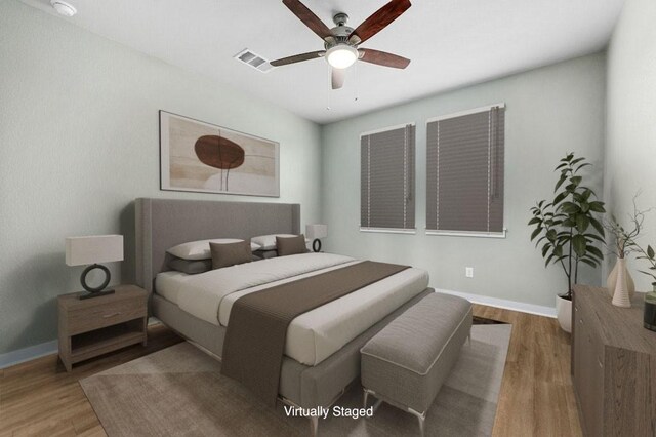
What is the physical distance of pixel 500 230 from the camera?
352cm

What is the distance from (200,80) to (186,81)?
0.19m

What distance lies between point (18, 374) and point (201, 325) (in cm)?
136

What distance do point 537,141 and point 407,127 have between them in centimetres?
166

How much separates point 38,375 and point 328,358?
2.26m

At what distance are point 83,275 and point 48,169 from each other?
0.98 metres

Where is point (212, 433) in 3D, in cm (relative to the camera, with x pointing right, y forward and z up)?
(-64, 153, -119)

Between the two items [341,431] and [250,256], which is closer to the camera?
[341,431]

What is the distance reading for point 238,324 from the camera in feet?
6.07

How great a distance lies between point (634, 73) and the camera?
196 cm

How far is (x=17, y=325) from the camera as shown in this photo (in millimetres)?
2262

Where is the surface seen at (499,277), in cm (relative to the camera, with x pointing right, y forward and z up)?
(220, 356, -76)

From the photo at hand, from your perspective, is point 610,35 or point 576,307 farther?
point 610,35

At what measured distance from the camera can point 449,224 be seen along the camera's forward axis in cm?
390

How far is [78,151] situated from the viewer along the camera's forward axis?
8.34ft

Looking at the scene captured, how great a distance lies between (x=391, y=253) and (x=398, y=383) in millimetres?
3105

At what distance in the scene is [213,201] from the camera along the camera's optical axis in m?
3.45

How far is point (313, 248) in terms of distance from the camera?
4676 mm

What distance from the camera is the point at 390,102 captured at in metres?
4.22

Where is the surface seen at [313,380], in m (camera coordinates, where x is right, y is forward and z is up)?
(-0.08, 1.44, -0.84)

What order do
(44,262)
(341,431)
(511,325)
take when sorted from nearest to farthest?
1. (341,431)
2. (44,262)
3. (511,325)

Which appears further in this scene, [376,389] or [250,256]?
[250,256]

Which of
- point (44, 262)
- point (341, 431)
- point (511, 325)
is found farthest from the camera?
point (511, 325)
